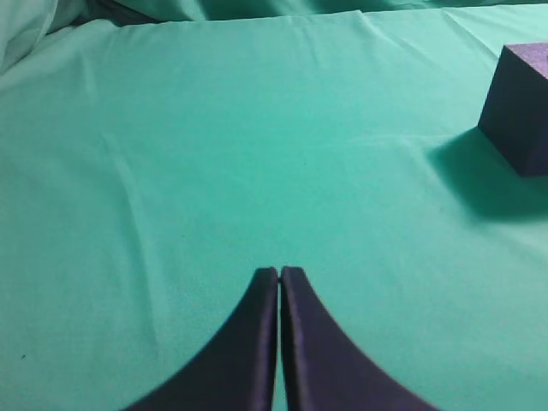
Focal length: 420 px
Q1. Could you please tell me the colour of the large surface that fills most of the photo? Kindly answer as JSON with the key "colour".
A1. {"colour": "green"}

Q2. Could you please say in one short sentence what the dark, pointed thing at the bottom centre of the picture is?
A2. It is the robot's or hand-held device's gripper.

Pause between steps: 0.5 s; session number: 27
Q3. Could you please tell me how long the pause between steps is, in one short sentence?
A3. The pause between steps is 0.5 s.

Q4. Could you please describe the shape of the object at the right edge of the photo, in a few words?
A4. Boxy, with flat sides

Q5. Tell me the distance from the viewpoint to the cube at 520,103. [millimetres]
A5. 330 mm from the camera.

